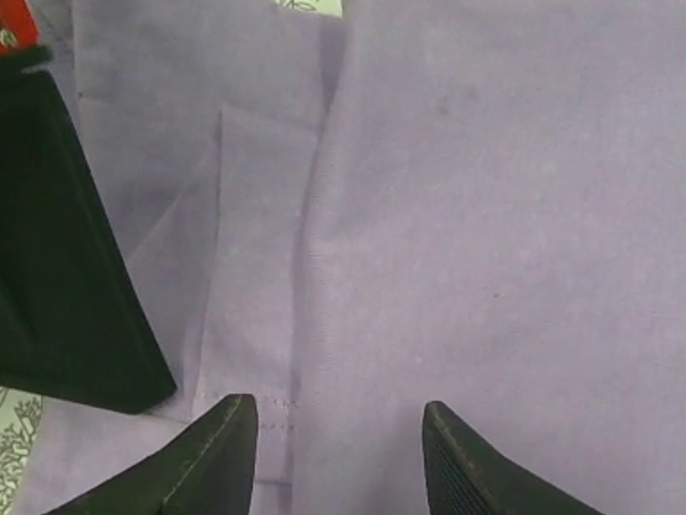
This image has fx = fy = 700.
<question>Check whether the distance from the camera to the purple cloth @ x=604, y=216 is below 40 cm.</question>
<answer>yes</answer>
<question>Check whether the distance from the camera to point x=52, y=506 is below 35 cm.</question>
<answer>yes</answer>
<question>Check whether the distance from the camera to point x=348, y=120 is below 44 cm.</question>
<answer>yes</answer>
